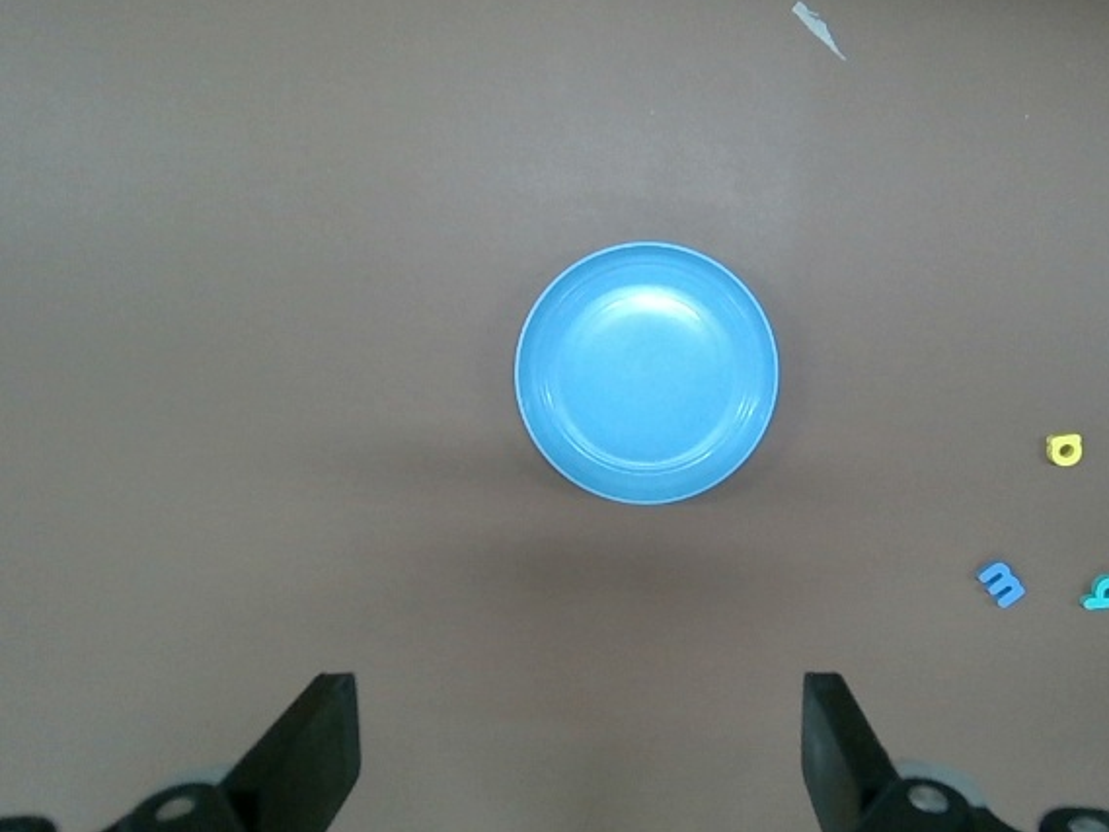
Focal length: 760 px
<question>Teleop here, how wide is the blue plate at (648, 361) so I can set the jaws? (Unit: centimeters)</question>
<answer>19.6</answer>
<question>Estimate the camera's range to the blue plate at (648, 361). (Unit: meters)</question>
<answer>0.579</answer>
